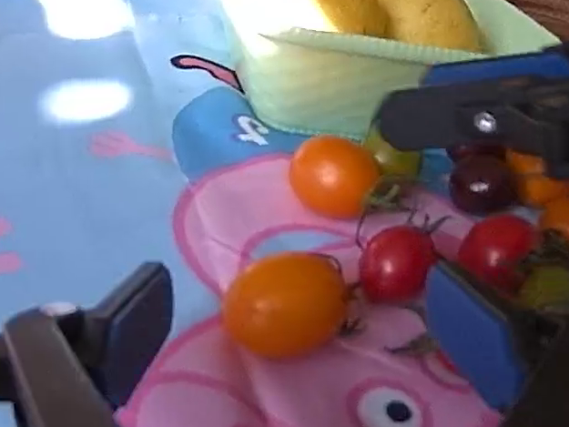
(1) Destination is the orange tomato at (286,303). Moving the green bowl at (320,74) there: closer to the camera or farther from the camera?
Solution: closer
(2) With the orange tomato at (286,303) as the fixed target, is the green bowl at (320,74) moved down or up in the image?
Solution: down
(3) Is the orange tomato at (286,303) wider than what fits between fingers that open to 8.7 cm? Write 1 for yes and 0 for no.
Solution: 0
